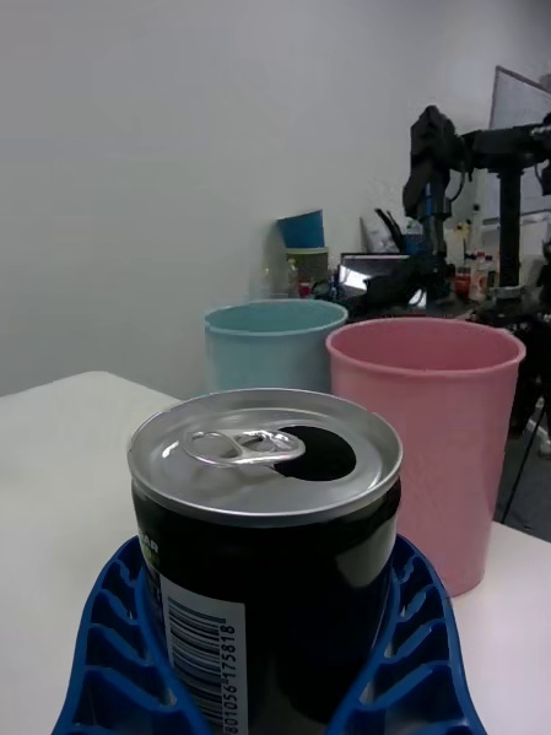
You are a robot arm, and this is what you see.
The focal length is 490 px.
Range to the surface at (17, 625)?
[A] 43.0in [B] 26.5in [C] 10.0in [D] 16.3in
D
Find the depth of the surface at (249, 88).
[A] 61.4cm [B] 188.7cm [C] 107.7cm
B
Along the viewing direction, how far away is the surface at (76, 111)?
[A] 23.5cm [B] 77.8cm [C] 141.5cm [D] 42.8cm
C
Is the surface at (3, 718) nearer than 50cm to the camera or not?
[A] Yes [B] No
A
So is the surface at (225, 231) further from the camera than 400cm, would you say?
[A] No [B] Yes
A
